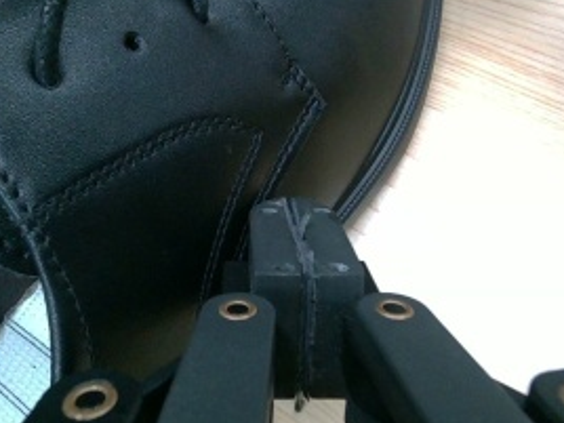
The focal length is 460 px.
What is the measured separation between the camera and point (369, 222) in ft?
0.49

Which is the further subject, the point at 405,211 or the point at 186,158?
the point at 405,211

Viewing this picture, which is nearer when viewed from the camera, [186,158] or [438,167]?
[186,158]

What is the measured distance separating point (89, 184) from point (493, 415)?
6.4 cm

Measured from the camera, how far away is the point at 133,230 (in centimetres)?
7.9

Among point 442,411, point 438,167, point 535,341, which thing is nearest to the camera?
point 442,411

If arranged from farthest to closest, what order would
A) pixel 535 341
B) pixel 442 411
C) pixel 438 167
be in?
pixel 438 167 → pixel 535 341 → pixel 442 411

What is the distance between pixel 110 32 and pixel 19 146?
24mm

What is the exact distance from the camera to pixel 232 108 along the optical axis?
0.291 ft

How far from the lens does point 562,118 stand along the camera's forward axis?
0.486 ft

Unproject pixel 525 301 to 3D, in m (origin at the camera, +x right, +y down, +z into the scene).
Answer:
(0.069, 0.026, 0.135)

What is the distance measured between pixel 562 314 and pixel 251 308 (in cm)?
10.4

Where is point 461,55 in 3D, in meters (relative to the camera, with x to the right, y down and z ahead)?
(0.062, -0.054, 0.162)

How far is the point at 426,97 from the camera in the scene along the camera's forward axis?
0.16 metres

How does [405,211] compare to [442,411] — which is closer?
[442,411]

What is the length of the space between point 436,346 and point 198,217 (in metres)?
0.05

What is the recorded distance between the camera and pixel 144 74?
7.7 cm

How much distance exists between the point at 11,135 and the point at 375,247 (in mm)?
111

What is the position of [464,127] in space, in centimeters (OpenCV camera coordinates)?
(5.9, -2.8, 15.4)

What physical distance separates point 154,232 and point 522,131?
0.12m

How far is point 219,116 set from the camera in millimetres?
87

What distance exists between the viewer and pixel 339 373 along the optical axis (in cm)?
8.2

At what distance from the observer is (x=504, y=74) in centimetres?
15.7
